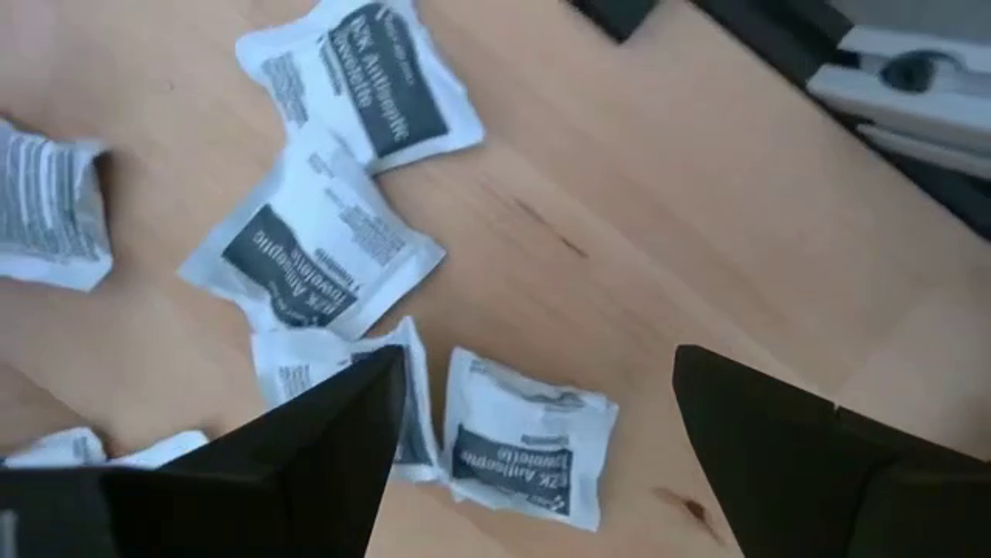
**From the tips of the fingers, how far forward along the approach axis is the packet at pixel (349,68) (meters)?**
0.046 meters.

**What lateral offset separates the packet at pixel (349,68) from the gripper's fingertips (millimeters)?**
Left: 50 millimeters.

